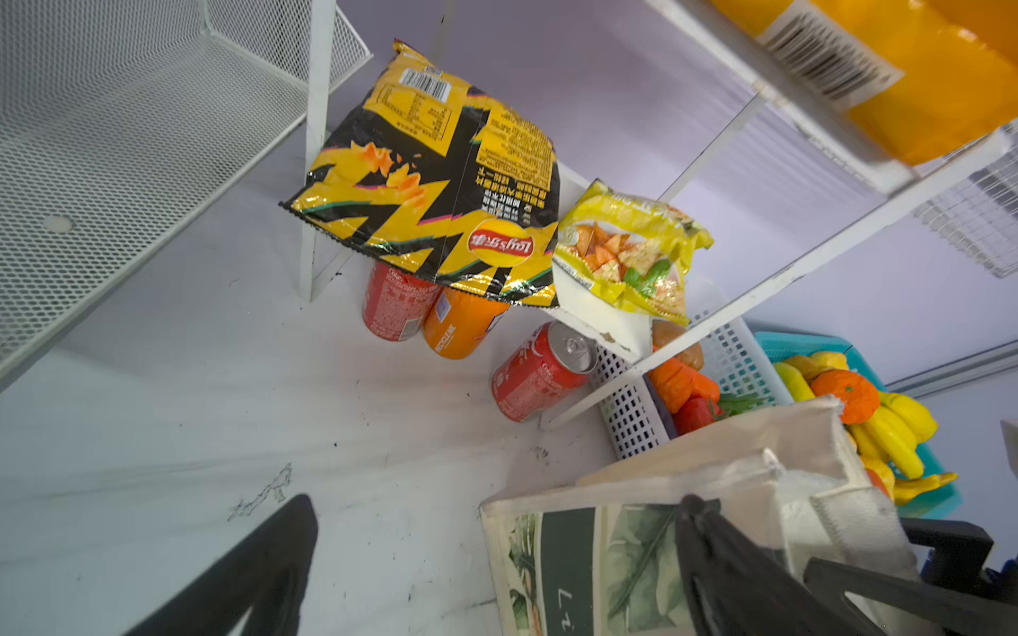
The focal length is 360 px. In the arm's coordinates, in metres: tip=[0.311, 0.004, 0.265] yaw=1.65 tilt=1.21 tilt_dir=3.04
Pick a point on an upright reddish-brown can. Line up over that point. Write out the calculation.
Upright reddish-brown can: at (397, 303)
Where the gripper would land: (351, 595)
Offset right in the picture ≈ -0.021 m (measured in the arm's xy plane; from this camera angle, the point appears right of the landing spot)
Offset up in the picture ≈ 0.193 m
Picture right, in the arm's axes = (cos(yaw), sin(yaw)) = (cos(1.65), sin(1.65)) = (-0.079, 0.997)
Picture up, in the arm's axes = (-sin(yaw), cos(yaw)) = (-0.997, -0.079)
Move = offset right × picture right + offset up × picture up = -0.021 × (-0.079, 0.997) + 0.193 × (-0.997, -0.079) = (-0.191, -0.036) m
Goal = tip + move = (0.311, 0.004) + (-0.191, -0.036) = (0.120, -0.032) m
Length of the move = √((-0.191)² + (-0.036)²) = 0.194 m
Already lined up (within 0.02 m)? 0.194 ≥ 0.02, so no
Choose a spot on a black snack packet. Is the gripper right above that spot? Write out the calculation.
Black snack packet: at (440, 182)
Where the gripper would land: (351, 595)
Offset right in the picture ≈ -0.021 m (measured in the arm's xy plane; from this camera angle, the point appears right of the landing spot)
Offset up in the picture ≈ 0.219 m
Picture right, in the arm's axes = (cos(yaw), sin(yaw)) = (cos(1.65), sin(1.65)) = (-0.079, 0.997)
Picture up, in the arm's axes = (-sin(yaw), cos(yaw)) = (-0.997, -0.079)
Move = offset right × picture right + offset up × picture up = -0.021 × (-0.079, 0.997) + 0.219 × (-0.997, -0.079) = (-0.217, -0.038) m
Goal = tip + move = (0.311, 0.004) + (-0.217, -0.038) = (0.094, -0.034) m
Length of the move = √((-0.217)² + (-0.038)²) = 0.220 m
Lined up (within 0.02 m)? 0.220 ≥ 0.02, so no
